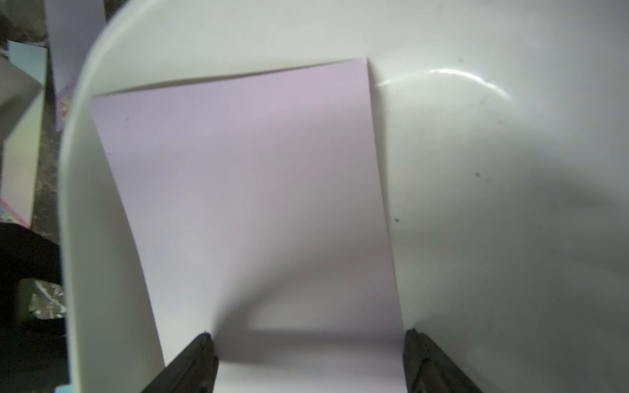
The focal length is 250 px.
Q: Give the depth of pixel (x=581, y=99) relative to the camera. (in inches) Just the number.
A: 2.7
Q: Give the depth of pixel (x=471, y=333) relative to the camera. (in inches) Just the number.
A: 3.5
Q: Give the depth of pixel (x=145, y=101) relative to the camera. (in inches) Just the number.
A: 3.1
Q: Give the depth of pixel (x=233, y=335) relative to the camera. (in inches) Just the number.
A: 3.8
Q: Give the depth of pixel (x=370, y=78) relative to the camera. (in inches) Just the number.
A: 3.3
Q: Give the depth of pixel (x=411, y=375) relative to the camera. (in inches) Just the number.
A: 3.4
